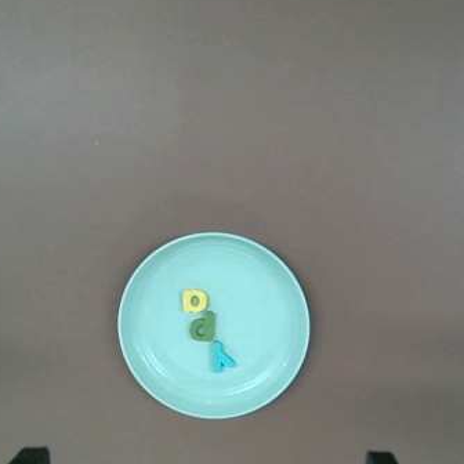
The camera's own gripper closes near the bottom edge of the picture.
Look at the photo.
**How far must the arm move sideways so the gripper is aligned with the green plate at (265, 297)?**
Right by 1.3 inches

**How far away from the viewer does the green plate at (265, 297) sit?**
22.3 inches

